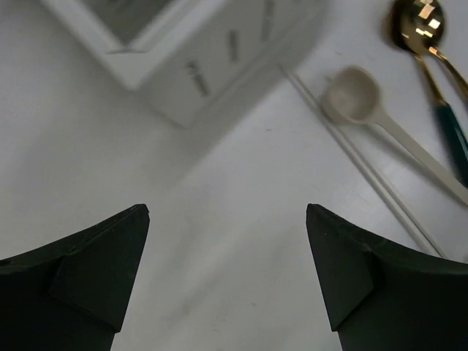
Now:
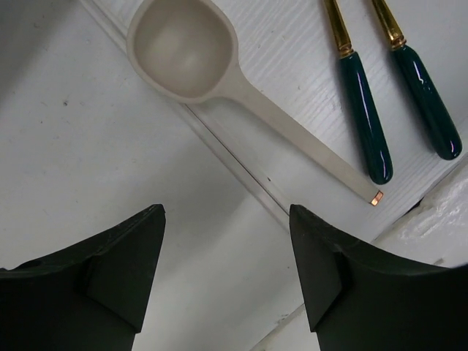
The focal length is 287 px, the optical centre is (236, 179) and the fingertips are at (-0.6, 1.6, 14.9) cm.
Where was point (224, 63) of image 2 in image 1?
[372, 105]
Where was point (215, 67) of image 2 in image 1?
[362, 107]
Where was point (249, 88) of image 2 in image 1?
[387, 119]
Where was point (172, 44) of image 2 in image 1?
[342, 95]
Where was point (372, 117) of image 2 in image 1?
out of view
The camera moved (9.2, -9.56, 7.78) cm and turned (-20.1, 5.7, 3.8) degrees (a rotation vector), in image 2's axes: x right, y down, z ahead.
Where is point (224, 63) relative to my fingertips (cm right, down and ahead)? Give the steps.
In image 1: (372, 105)
Lens distortion: small
With the camera's turn undone = (372, 105) rotated by (20.1, -5.7, -3.8) degrees = (349, -22)
Shift in x = 349 - 224 = 125 px
Pixels from centre = 349 - 236 = 113 px
Depth = (focal length * move right - pixels from centre * move ahead) / shift = (287 * 9.2 - 113 * 7.78) / 125 = (2640.4 - 879.14) / 125 = 1761.26 / 125 = 14.1 cm
Right of the camera = (x - centre x) * depth / focal length = (224 - 236) * 14.1 / 287 = -0.6 cm
Down from the camera = (y - centre y) * depth / focal length = (63 - 179) * 14.1 / 287 = -5.7 cm
Offset = (right, down, depth) - fingertips = (-0.6, -5.7, 14.1) - (-0.6, 1.6, 14.9) = (0.0, -7.3, -0.8) cm
Would closing now pinch that exact spot? no
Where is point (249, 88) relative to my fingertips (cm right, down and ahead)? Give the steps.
In image 1: (387, 119)
Lens distortion: small
With the camera's turn undone = (387, 119) rotated by (20.1, -5.7, -3.8) degrees = (364, -4)
Shift in x = 364 - 249 = 115 px
Pixels from centre = 364 - 236 = 128 px
Depth = (focal length * move right - pixels from centre * move ahead) / shift = (287 * 9.2 - 128 * 7.78) / 115 = (2640.4 - 995.84) / 115 = 1644.56 / 115 = 14.3 cm
Right of the camera = (x - centre x) * depth / focal length = (249 - 236) * 14.3 / 287 = 0.6 cm
Down from the camera = (y - centre y) * depth / focal length = (88 - 179) * 14.3 / 287 = -4.5 cm
Offset = (right, down, depth) - fingertips = (0.6, -4.5, 14.3) - (-0.6, 1.6, 14.9) = (1.2, -6.1, -0.6) cm
Would closing now pinch that exact spot? no
